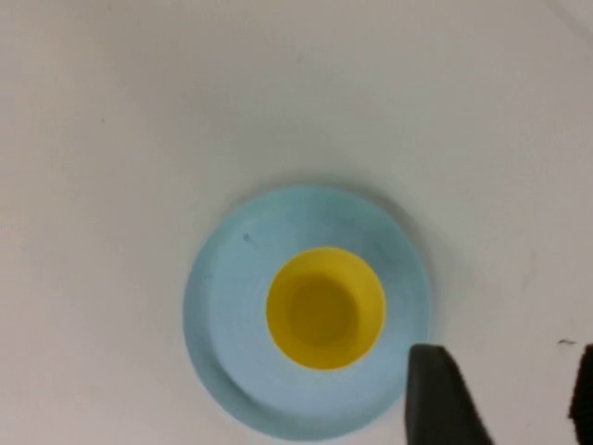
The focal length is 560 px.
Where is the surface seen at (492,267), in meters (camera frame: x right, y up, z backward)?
(0.157, -0.030, -0.433)

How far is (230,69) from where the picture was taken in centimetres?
45.9

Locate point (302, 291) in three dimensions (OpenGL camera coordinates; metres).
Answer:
(0.010, -0.046, -0.410)

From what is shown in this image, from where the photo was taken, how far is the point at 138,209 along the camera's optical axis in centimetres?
44.3

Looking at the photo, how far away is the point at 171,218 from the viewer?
0.44 m

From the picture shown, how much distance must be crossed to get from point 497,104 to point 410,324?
190 millimetres

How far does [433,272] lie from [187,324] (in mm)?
193

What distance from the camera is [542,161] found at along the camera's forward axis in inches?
17.47

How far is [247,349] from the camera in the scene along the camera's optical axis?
429mm

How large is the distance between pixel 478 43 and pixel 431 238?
0.17 meters

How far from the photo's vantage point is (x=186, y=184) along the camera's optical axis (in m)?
0.44

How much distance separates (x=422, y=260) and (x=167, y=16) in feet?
0.94

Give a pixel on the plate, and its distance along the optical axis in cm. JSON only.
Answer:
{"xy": [223, 316], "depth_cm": 43.0}

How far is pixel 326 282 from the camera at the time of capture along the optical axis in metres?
0.41

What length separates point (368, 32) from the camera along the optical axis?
0.46 metres
